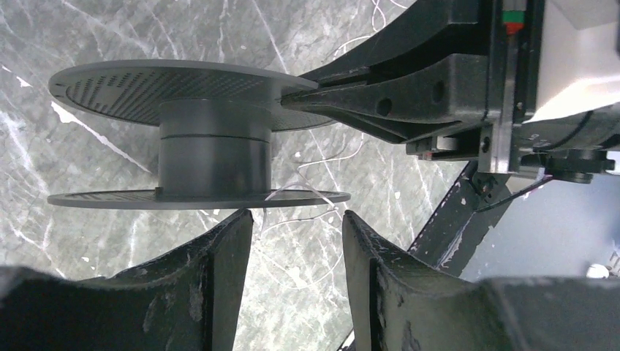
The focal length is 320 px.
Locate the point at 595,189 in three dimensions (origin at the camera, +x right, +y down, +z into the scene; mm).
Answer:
(591, 25, 644)

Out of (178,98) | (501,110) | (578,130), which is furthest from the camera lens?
(178,98)

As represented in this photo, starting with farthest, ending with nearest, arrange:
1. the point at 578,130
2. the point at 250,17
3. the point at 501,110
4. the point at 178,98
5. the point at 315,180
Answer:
the point at 315,180
the point at 250,17
the point at 178,98
the point at 578,130
the point at 501,110

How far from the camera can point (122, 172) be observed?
0.305 meters

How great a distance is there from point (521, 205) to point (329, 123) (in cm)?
47.4

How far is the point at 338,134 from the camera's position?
39.4 cm

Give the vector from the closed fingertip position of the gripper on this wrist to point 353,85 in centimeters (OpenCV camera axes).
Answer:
(2.8, -6.4, 0.9)

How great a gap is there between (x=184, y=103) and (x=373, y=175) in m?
0.281

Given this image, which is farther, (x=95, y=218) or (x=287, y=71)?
(x=287, y=71)

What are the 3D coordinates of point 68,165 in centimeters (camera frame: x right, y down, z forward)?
(-22.1, -1.1, 28.6)

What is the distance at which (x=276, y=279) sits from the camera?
1.261ft

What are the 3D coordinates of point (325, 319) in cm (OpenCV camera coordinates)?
(2.2, 19.0, 42.0)

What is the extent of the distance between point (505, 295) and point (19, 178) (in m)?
0.365

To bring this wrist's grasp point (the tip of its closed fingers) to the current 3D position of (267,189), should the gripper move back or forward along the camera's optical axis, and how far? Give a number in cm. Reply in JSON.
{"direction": "forward", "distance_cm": 8.1}

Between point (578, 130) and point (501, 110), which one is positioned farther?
point (578, 130)

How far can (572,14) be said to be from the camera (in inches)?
3.33

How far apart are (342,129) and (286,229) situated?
0.465ft

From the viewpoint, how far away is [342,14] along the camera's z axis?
37.6cm

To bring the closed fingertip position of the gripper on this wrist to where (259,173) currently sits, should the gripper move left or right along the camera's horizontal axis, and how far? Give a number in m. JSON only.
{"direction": "left", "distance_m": 0.028}

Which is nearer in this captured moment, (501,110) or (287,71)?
(501,110)

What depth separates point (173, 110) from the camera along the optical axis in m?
0.199

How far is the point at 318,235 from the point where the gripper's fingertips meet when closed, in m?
0.257

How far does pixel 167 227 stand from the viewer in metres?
0.327

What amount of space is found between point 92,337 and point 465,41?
13.4cm

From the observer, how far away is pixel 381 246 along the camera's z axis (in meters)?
0.098

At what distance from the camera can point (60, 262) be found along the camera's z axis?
29.3 cm

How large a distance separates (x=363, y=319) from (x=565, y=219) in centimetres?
71.9
